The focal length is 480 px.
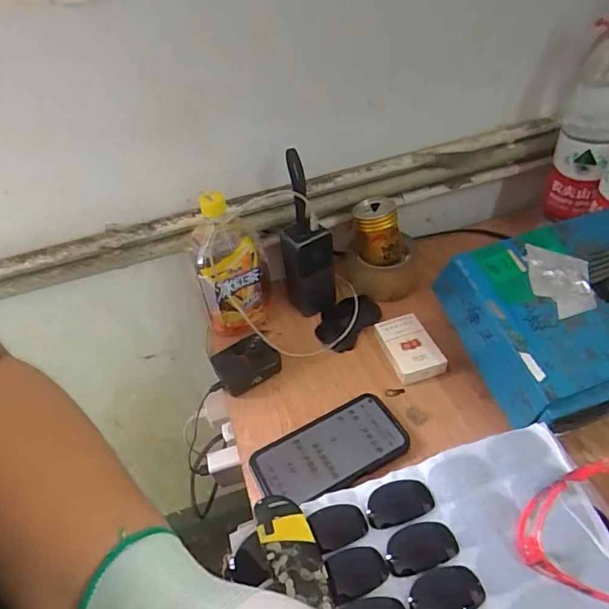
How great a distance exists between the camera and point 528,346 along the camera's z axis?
1.555 feet

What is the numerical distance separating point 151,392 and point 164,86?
0.530 meters

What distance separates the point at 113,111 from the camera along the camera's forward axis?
1.751ft

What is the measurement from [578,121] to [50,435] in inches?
30.55

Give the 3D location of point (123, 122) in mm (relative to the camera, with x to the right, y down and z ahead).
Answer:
(-213, -213, 553)

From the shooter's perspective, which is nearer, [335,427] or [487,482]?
[487,482]

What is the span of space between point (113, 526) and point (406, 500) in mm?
271

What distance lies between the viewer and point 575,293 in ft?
1.685

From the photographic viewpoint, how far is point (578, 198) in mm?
694

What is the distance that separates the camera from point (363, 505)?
0.404 meters

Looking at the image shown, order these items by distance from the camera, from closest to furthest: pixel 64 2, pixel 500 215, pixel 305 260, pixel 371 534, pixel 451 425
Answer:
pixel 371 534, pixel 64 2, pixel 451 425, pixel 305 260, pixel 500 215

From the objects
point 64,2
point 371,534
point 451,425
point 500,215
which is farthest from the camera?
point 500,215

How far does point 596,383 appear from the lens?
464 millimetres

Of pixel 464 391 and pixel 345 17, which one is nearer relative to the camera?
pixel 345 17

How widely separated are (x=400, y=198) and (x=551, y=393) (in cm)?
36.9

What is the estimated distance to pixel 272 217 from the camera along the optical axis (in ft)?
2.158

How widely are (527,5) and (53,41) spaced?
52.8 centimetres

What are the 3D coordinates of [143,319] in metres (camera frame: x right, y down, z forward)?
(-0.249, 0.023, 0.733)

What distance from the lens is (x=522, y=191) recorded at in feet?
2.629

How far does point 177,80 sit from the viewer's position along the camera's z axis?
0.539 m

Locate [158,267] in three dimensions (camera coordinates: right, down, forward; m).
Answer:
(-0.198, -0.050, 0.643)

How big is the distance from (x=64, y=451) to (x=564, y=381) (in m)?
0.429

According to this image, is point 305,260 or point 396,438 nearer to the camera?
point 396,438
